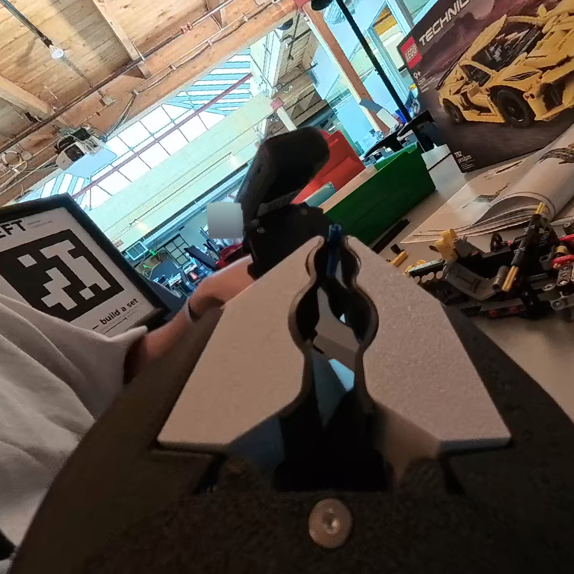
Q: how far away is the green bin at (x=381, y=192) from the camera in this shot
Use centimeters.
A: 66.3
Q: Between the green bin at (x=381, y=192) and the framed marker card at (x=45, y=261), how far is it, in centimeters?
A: 61.5
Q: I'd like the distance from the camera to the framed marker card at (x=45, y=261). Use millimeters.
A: 693
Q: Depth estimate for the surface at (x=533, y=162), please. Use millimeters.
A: 448
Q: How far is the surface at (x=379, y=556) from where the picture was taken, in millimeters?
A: 46
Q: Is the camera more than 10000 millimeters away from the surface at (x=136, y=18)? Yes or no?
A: No
